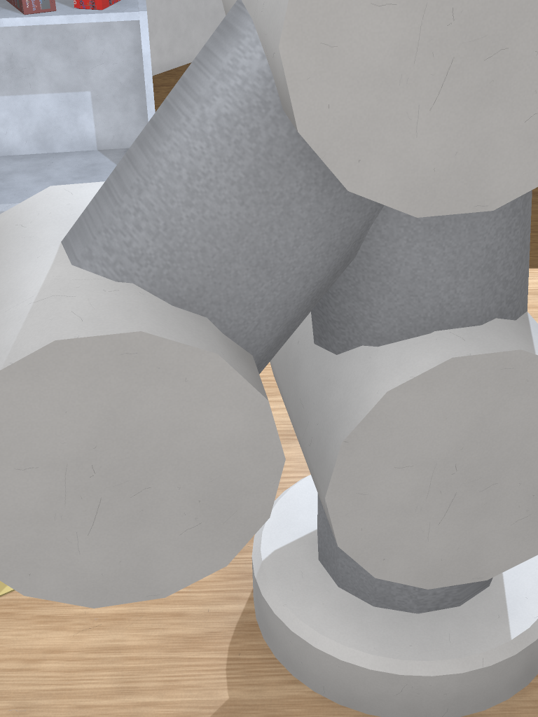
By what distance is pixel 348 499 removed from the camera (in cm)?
34.5

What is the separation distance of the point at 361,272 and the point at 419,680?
169 millimetres

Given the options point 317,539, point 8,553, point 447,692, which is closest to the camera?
point 8,553

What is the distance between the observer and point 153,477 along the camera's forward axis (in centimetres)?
30.6

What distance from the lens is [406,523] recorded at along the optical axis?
0.357 m

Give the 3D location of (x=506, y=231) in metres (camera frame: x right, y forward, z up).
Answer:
(0.079, 0.328, 0.042)

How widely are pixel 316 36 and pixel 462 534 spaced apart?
0.634ft

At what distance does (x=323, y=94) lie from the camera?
26.7cm

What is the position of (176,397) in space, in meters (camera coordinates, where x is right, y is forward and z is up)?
(-0.027, 0.292, -0.012)

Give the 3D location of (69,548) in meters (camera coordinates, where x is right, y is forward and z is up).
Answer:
(-0.064, 0.314, -0.061)

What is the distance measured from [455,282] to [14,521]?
0.161 metres

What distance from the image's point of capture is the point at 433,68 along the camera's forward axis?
0.269m

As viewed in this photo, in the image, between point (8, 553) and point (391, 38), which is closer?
point (391, 38)

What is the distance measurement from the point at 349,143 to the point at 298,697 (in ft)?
0.814

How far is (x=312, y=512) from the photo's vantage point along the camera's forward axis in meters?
0.464

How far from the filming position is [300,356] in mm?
382

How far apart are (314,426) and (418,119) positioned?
0.126m

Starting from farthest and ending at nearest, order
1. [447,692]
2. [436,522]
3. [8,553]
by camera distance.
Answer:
[447,692] > [436,522] > [8,553]

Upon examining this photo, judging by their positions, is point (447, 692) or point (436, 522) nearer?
point (436, 522)

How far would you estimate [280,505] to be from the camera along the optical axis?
0.469m

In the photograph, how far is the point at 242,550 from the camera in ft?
1.618

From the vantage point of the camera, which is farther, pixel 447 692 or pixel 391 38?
pixel 447 692

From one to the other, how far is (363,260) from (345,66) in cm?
7.9
